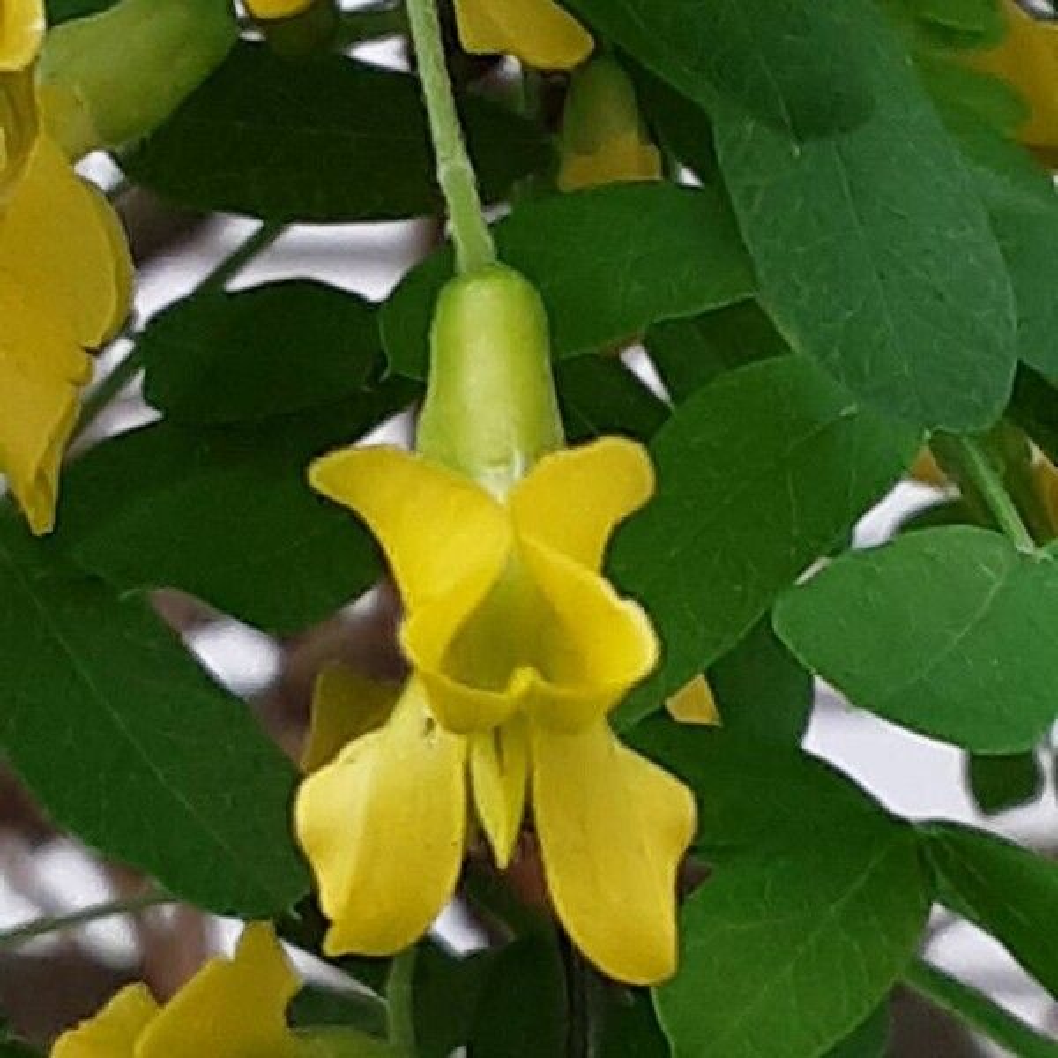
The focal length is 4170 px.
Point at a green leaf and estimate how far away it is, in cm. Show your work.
Location: (320, 141)
Endpoints: (129, 152), (549, 149)
Apparent size = sqrt((549 - 129)^2 + (152 - 149)^2) = 420 px
Physical size: about 1.6 cm
Distance = focal length * physical size / apparent size = 4170 * 1.6 / 420 = 15.9 cm
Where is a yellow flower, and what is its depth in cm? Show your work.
Location: (503, 713)
Endpoints: (492, 496), (609, 972)
Apparent size = sqrt((609 - 492)^2 + (972 - 496)^2) = 490 px
Physical size: about 1.4 cm
Distance = focal length * physical size / apparent size = 4170 * 1.4 / 490 = 11.9 cm
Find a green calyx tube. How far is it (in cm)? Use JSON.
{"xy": [491, 379], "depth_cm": 12.7}
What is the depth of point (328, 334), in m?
0.156
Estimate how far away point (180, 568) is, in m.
0.150
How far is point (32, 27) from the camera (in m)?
0.115
